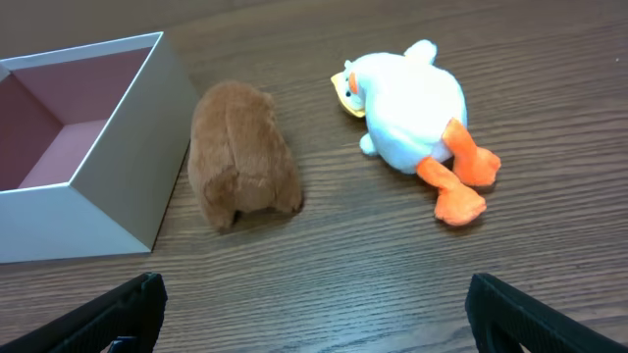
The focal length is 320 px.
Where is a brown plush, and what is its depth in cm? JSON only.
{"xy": [242, 173], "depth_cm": 21.3}
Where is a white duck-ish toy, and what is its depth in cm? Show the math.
Position in the image: (395, 89)
Opposite edges: (376, 53), (467, 222)
Size in pixels = sqrt((467 - 376)^2 + (222 - 53)^2) = 192 px
Actual size: about 15.1 cm
Depth = focal length * actual size / size in pixels = 320 * 15.1 / 192 = 25.2 cm
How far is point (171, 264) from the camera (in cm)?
24.7
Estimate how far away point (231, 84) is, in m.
0.239
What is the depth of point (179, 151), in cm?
31.2
